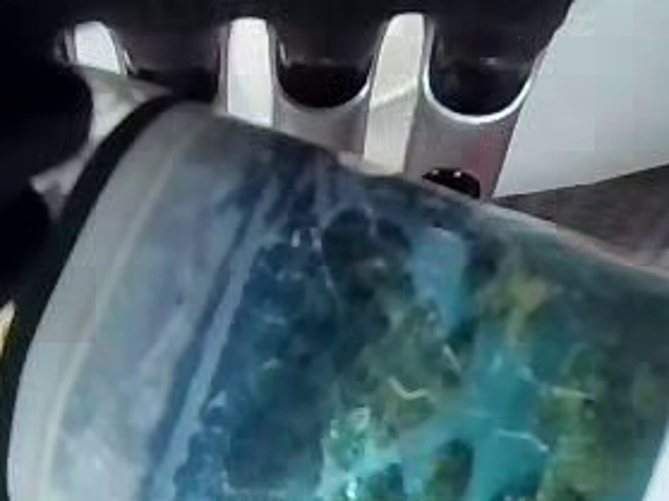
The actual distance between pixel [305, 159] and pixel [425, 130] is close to 39 millimeters.
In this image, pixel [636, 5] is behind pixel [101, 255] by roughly 346 millimeters.
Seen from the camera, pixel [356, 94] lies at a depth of 118 millimeters.
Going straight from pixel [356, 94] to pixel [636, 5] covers 351 millimeters.
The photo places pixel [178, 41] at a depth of 88 millimeters.
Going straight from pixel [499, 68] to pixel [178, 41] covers 42 millimeters.
